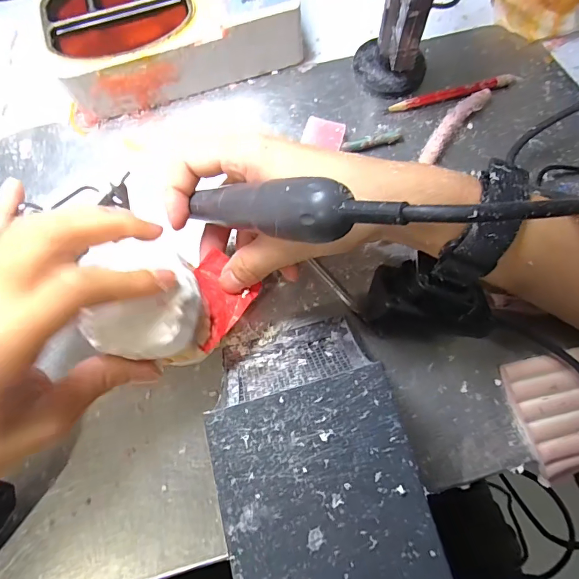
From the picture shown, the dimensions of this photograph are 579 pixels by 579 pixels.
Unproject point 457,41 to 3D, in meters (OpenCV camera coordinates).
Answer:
(0.149, -0.221, 0.336)

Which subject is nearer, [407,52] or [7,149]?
[407,52]

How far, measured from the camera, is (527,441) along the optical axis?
0.259m

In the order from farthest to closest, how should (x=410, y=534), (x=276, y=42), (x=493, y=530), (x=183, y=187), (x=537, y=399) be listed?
(x=493, y=530) > (x=276, y=42) > (x=537, y=399) > (x=183, y=187) > (x=410, y=534)

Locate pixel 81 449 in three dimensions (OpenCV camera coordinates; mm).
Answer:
(-127, 96, 273)

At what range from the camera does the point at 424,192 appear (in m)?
0.189

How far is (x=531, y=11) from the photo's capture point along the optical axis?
31.9 centimetres

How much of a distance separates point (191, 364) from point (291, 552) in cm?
13.3

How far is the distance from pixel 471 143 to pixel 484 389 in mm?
185

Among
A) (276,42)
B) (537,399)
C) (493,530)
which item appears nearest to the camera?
(537,399)

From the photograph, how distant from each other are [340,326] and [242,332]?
0.066 meters

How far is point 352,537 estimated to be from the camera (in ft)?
0.580

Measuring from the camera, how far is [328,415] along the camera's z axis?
18.6 cm

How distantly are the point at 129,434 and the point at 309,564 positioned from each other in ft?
0.476

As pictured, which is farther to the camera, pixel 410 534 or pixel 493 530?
pixel 493 530

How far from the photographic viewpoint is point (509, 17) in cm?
33.1

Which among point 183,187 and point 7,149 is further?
point 7,149

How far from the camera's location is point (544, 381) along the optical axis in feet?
0.855

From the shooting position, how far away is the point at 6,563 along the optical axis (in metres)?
0.263

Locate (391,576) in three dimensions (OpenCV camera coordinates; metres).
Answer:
(0.040, 0.110, 0.174)

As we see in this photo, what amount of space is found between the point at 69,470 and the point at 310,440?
0.562ft

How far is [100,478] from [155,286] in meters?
0.147

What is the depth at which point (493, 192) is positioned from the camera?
0.615 feet
